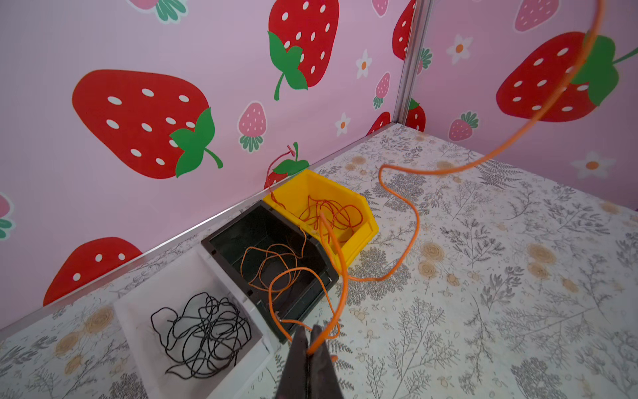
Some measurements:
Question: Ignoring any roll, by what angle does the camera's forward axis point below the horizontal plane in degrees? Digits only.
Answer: 41

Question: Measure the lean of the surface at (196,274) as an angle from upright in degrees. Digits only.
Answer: 10

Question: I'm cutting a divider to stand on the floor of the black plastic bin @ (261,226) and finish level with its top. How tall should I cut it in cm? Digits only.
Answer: 7.8

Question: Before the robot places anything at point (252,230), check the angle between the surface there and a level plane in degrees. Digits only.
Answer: 89

